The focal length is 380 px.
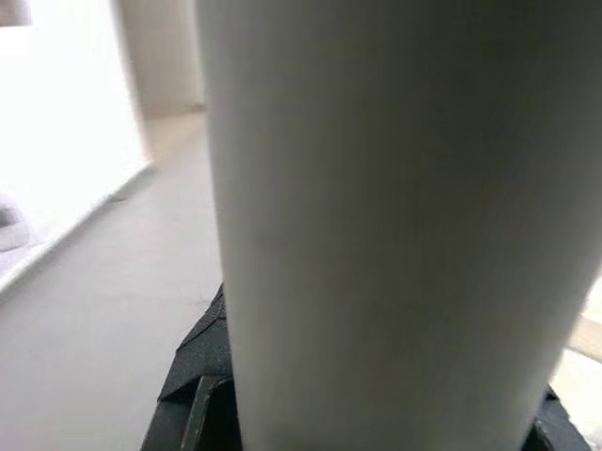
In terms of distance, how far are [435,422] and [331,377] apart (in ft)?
0.08

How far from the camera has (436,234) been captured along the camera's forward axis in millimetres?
61

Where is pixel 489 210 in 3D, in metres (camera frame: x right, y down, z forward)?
(0.030, -0.002, 0.061)

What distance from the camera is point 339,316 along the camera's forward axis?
0.07 metres

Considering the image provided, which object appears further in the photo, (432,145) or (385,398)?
(385,398)

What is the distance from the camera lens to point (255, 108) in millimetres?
61

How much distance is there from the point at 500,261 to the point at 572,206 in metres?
0.01

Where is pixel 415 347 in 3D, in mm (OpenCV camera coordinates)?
(21, 23, 71)

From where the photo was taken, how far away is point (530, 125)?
0.208ft

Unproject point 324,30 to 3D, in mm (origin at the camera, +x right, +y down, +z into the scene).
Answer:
(4, -31, 60)

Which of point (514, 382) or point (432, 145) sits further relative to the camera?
point (514, 382)

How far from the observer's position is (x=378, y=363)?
0.249ft

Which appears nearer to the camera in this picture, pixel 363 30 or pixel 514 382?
pixel 363 30

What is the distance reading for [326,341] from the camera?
0.08 meters

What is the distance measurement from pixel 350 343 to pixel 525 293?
0.108 feet

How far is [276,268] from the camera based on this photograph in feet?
0.24

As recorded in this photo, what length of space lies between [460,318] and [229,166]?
0.159 ft

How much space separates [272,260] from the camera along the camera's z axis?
2.84 inches

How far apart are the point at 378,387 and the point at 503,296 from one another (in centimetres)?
3.2

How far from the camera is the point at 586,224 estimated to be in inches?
2.43
